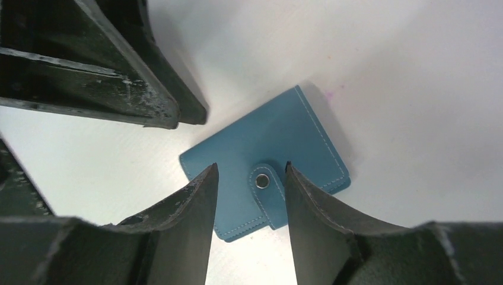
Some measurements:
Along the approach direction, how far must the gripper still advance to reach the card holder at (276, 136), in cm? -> 3.3 centimeters
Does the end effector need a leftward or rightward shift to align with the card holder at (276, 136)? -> right
